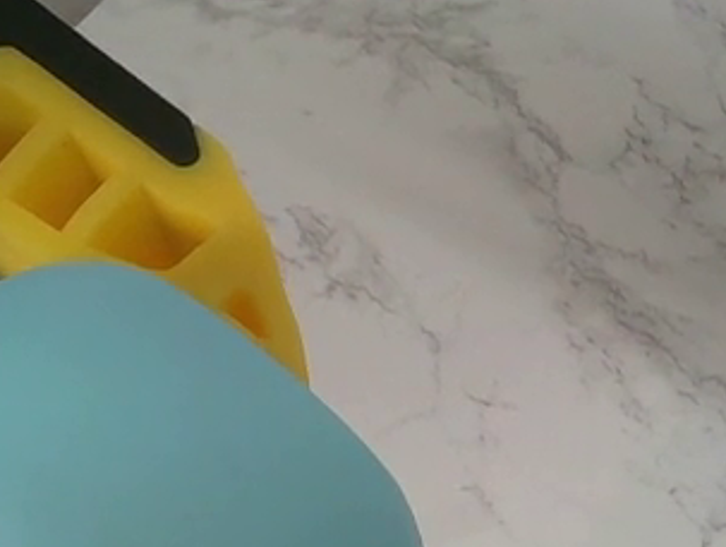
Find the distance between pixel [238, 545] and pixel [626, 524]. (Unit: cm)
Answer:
30.4cm
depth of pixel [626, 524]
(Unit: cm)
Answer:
35.2cm
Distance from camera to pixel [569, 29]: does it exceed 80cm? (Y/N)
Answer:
N
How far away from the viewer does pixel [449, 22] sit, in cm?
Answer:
54.1cm
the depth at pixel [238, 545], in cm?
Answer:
7.8cm
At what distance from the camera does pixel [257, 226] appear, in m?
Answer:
0.115m
